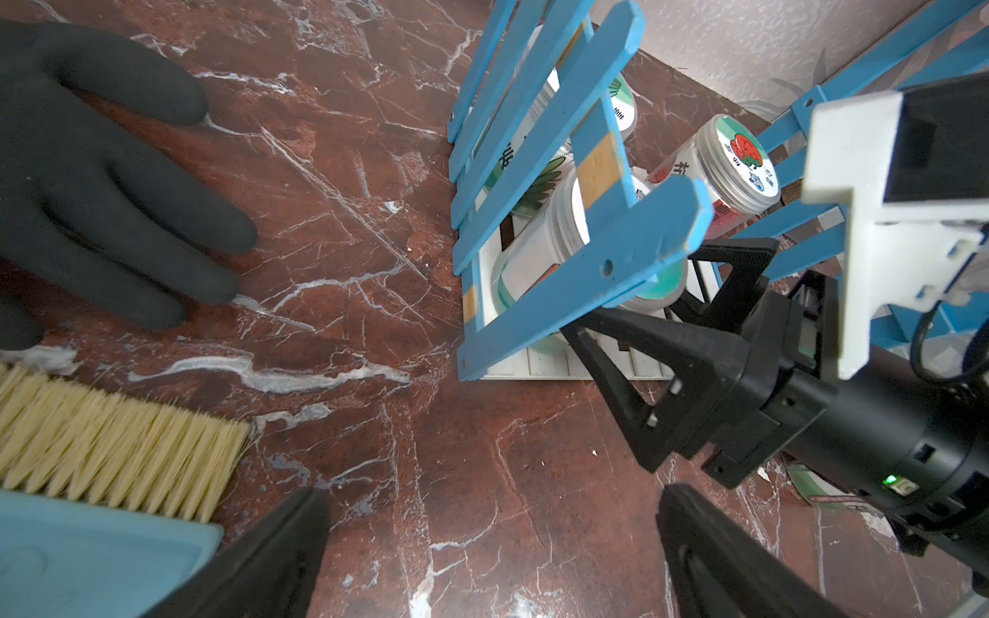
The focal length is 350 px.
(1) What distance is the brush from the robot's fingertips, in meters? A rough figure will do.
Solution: Distance is 0.16 meters.
